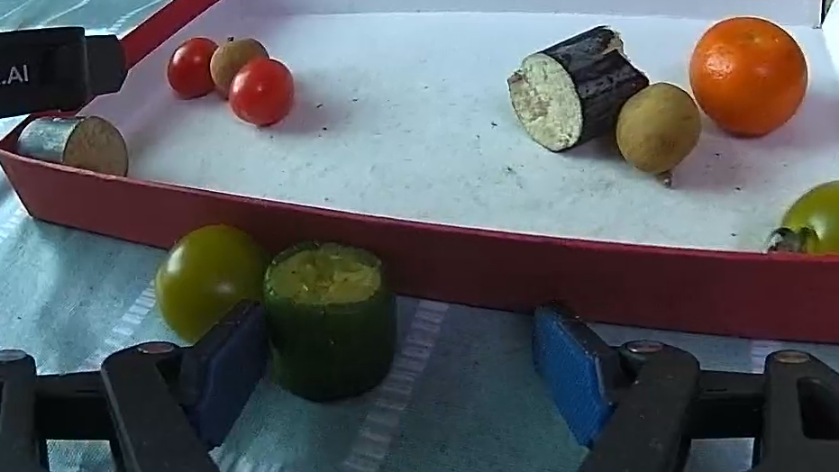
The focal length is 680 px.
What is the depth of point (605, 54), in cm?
21.7
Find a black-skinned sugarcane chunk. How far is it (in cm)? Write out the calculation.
Pixel: (569, 91)
Edges: (557, 43), (599, 136)
Apparent size = sqrt((599 - 557)^2 + (136 - 43)^2) = 102 px
True size: about 3.4 cm
Distance = focal length * true size / apparent size = 680 * 3.4 / 102 = 22.7 cm
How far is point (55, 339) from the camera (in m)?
0.19
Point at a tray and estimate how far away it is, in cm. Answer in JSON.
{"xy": [399, 151], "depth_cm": 24.5}
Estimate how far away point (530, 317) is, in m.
0.17
